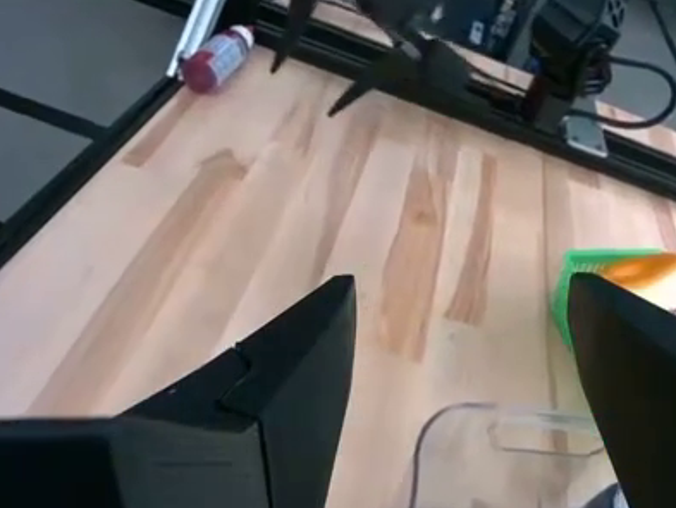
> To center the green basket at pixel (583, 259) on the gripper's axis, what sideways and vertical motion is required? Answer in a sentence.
To line the gripper up with the green basket at pixel (583, 259) in its own frame, it should move 0.119 m to the right and 0.141 m down.
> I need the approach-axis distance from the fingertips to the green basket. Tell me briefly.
About 0.312 m.
